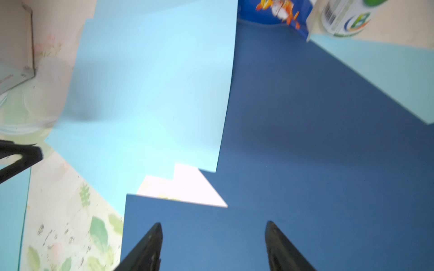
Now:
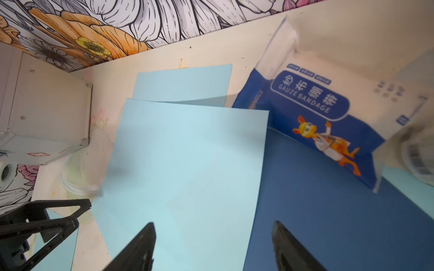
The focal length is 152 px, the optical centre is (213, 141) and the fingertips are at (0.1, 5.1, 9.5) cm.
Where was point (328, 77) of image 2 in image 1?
out of view
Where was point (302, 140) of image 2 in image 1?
[262, 16]
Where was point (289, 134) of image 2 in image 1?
[253, 14]
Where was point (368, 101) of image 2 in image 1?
out of view
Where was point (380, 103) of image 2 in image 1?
out of view
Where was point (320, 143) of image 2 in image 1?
[275, 7]
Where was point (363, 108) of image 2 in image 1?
out of view
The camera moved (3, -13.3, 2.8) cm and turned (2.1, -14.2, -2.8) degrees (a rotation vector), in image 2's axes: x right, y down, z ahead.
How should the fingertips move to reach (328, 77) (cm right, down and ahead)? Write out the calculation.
In image 1: out of view, so can't triangulate
Depth by eye: about 12.8 cm
Right of the camera: about 9.7 cm
Down from the camera: about -5.0 cm
From the fingertips = (right, down, depth) - fingertips = (9.7, -5.0, 12.8) - (0.1, 5.1, 9.5) = (9.6, -10.1, 3.3) cm
Between the fingers? no
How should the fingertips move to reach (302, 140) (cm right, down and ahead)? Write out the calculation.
In image 1: (262, 16)
Lens distortion: small
With the camera's turn undone = (262, 16) rotated by (-2.1, 14.2, 2.8) degrees = (313, 14)
Disparity in y = 14 - 140 = -126 px
Pixels from centre = 14 - 141 = -127 px
Depth = (focal length * move down - pixels from centre * move ahead) / disparity = (152 * (-13.3) - (-127) * 2.8) / (-126) = (-2021.6 - (-355.6)) / (-126) = -1666 / (-126) = 13.2 cm
Right of the camera = (x - centre x) * depth / focal length = (302 - 213) * 13.2 / 152 = 7.7 cm
Down from the camera = (y - centre y) * depth / focal length = (140 - 141) * 13.2 / 152 = -0.1 cm
From the fingertips = (right, down, depth) - fingertips = (7.7, -0.1, 13.2) - (0.1, 5.1, 9.5) = (7.6, -5.2, 3.7) cm
Between the fingers? no
